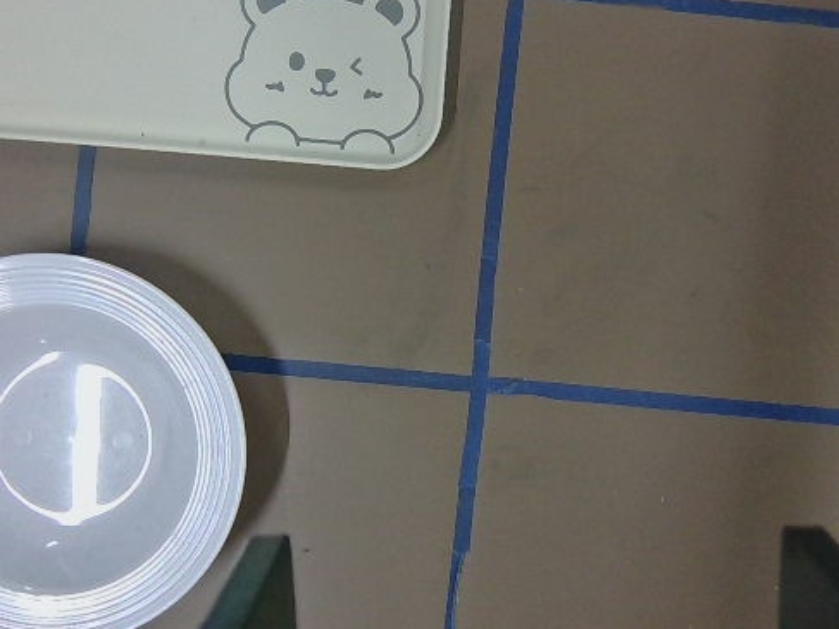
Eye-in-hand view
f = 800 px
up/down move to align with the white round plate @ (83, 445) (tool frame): 8.8 centimetres down
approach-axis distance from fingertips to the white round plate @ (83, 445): 31.0 centimetres
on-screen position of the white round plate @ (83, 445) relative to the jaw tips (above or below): above
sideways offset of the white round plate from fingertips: 24.5 centimetres to the left
